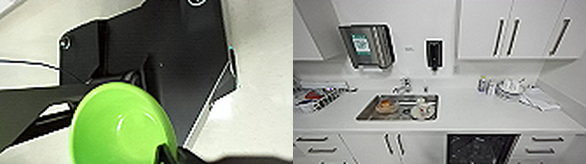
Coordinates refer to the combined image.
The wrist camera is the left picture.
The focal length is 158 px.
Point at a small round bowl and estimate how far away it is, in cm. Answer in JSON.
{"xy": [122, 126], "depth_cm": 19.4}
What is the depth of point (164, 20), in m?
0.464
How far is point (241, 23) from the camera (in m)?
0.625
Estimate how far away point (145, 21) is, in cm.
48.8
